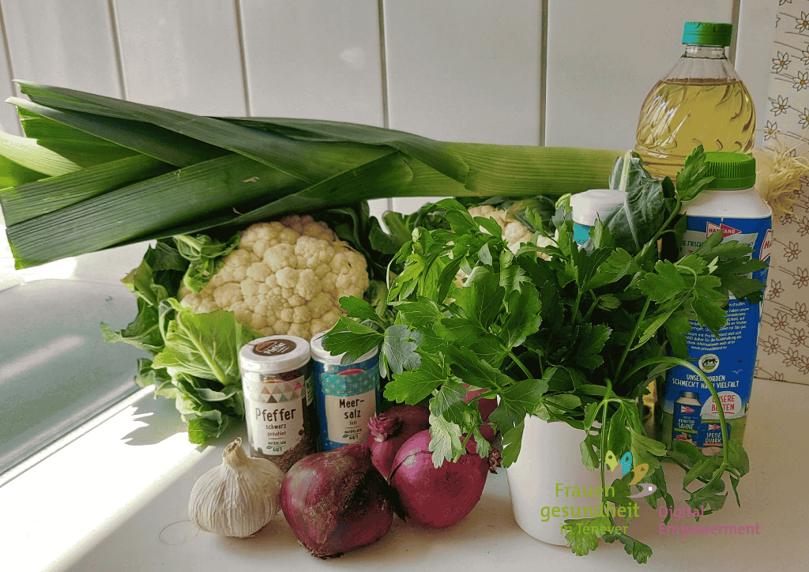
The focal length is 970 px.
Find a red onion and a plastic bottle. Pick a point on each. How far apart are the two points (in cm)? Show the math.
Red onion: pixel (336, 501), depth ≈ 62.4 cm
Plastic bottle: pixel (743, 317), depth ≈ 64.6 cm
Gap in the image plane ≈ 29.3 cm
Depth gap = 64.6 − 62.4 = 2.2 cm
Straight-line distance = √(gap in the image plane² + depth gap²) = √(29.3² + 2.2²) = 29.4 cm
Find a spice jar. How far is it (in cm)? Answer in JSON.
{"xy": [279, 399], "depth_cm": 70.4}
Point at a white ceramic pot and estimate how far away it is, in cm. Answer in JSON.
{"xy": [551, 480], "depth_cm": 60.6}
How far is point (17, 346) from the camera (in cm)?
95.2
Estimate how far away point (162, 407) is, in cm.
85.3
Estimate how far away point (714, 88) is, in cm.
76.9
